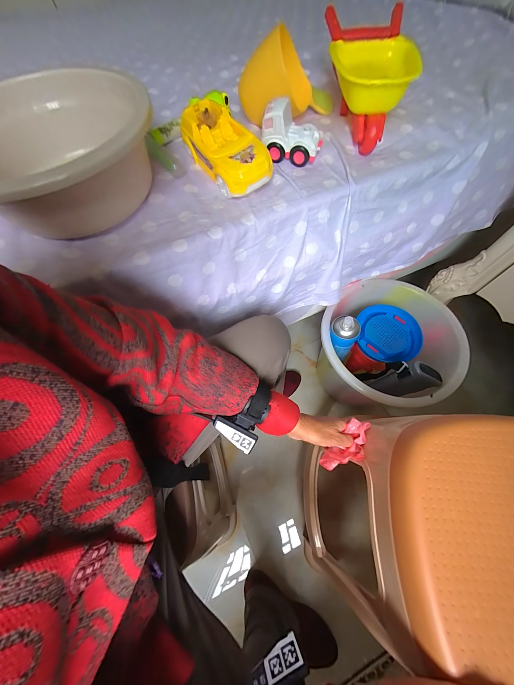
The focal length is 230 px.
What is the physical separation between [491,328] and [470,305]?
0.104 meters

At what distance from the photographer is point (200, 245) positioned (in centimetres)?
33.8

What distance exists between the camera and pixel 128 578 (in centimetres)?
19.6

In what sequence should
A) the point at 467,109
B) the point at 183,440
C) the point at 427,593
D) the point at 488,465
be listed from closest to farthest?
1. the point at 427,593
2. the point at 488,465
3. the point at 183,440
4. the point at 467,109

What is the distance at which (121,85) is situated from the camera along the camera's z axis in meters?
0.297

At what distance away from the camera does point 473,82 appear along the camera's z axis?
425 millimetres

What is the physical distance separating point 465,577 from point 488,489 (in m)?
0.087

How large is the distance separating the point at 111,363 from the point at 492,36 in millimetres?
990

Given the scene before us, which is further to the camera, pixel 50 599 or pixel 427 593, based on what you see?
pixel 427 593

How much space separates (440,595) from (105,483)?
317 mm

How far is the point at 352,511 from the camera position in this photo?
586mm

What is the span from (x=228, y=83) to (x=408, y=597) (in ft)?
2.664

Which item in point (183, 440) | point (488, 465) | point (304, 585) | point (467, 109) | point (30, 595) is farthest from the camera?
point (304, 585)

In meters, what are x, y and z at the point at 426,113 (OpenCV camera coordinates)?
(0.298, -0.403, 0.401)

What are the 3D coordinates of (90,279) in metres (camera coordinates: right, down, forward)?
(-0.228, -0.086, 0.312)

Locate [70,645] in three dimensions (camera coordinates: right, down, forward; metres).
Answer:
(-0.126, 0.204, 0.153)

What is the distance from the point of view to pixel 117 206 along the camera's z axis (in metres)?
0.316

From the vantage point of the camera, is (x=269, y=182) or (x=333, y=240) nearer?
(x=269, y=182)

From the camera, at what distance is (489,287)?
0.541m

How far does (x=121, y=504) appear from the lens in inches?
7.67

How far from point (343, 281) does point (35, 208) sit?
51.8 cm

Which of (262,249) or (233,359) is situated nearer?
(233,359)

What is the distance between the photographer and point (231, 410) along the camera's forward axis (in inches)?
12.27
